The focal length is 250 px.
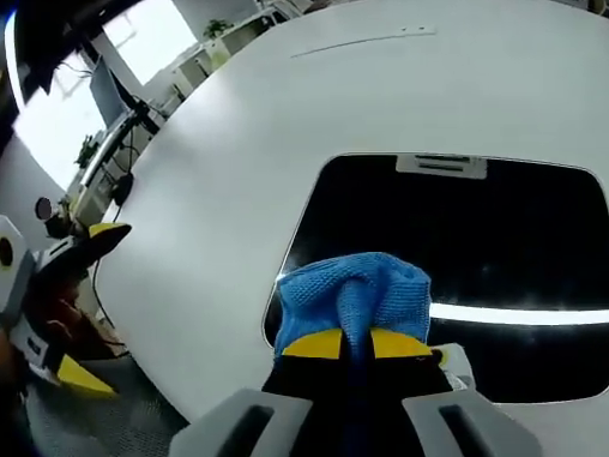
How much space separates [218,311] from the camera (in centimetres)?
18.9

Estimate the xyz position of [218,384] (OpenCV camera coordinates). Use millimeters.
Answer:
(-69, 116, 155)

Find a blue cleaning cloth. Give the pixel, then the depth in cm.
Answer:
(353, 299), 10.5 cm

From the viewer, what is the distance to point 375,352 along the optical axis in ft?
0.272

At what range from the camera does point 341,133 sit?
0.228 metres

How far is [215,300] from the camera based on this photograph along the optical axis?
0.195 m

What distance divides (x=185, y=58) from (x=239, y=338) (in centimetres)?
537.8

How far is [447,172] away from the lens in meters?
0.151

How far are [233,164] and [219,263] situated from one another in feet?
0.426

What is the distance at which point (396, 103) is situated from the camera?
0.720 ft

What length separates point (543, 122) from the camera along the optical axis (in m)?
0.130

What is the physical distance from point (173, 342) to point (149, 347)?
0.155ft

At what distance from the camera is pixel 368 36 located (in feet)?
1.174

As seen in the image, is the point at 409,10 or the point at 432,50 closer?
the point at 432,50

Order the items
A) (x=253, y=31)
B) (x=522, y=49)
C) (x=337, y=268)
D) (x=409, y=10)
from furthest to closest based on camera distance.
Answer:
(x=253, y=31) > (x=409, y=10) > (x=522, y=49) > (x=337, y=268)

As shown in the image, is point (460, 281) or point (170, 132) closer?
point (460, 281)

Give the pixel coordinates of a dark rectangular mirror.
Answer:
[522, 250]

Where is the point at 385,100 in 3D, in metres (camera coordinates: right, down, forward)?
(0.082, -0.135, 0.229)

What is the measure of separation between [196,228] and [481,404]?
0.274m
